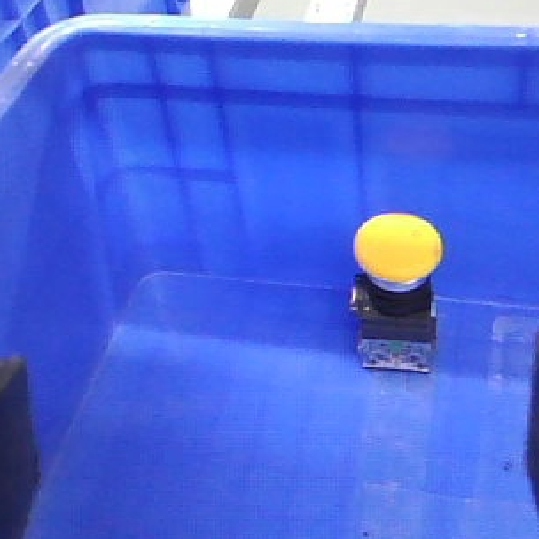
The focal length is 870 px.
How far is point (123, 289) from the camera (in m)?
0.448
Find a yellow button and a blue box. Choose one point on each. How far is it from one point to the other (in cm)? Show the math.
Yellow button: pixel (399, 247), depth: about 36.4 cm
Blue box: pixel (135, 220), depth: about 43.9 cm
Difference in the image plane: about 12.3 cm
Depth difference = 43.9 - 36.4 = 7.5 cm
Straight-line distance = sqrt(difference in the image plane^2 + depth difference^2) = sqrt(12.3^2 + 7.5^2) = 14.4 cm
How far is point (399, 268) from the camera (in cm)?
35.9
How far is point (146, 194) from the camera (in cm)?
42.9
